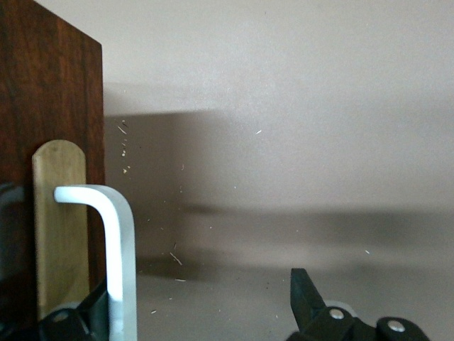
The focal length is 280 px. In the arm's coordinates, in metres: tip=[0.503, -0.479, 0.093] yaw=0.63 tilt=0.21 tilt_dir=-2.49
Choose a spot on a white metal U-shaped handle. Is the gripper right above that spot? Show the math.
White metal U-shaped handle: pixel (109, 202)
Where the gripper would land: (240, 228)
Error right in the picture ~ -0.032 m
Error up in the picture ~ 0.054 m
Picture right, in the arm's axes = (cos(yaw), sin(yaw)) = (cos(0.63), sin(0.63)) = (0.808, 0.589)
Picture up, in the arm's axes = (-sin(yaw), cos(yaw)) = (-0.589, 0.808)
Move = error right * picture right + error up * picture up = -0.032 * (0.808, 0.589) + 0.054 * (-0.589, 0.808) = (-0.058, 0.025) m
Goal = tip + move = (0.503, -0.479) + (-0.058, 0.025) = (0.445, -0.454) m
Length of the move = sqrt((-0.058)**2 + 0.025**2) = 0.063 m
Lined up (within 0.02 m)? 0.063 >= 0.02, so no
